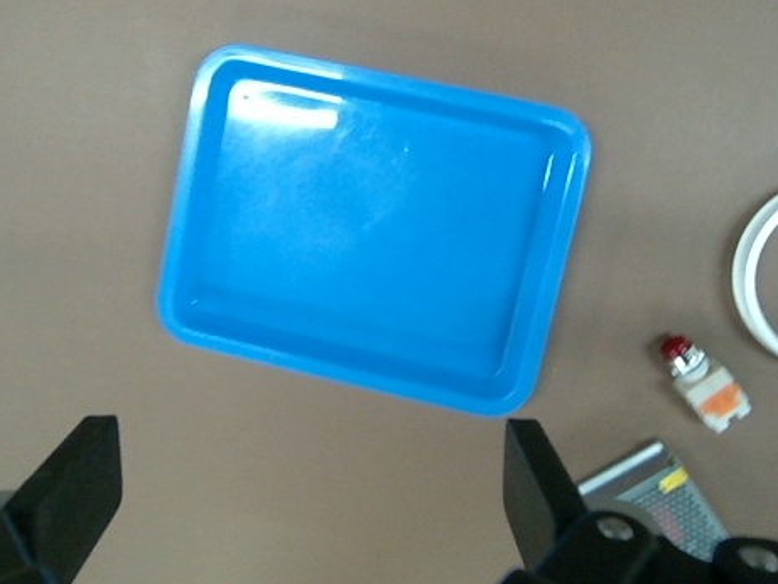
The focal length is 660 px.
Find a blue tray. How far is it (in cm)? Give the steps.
Pixel: (372, 227)
Edges: (178, 181), (561, 271)
Size in pixels = √((561 − 178)² + (271 − 181)²) = 393 px
Actual size ≈ 33.1 cm
Depth = focal length × actual size / size in pixels = 660 × 33.1 / 393 = 55.6 cm
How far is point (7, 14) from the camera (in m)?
0.592
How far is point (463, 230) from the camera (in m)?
0.569
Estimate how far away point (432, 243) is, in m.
0.572
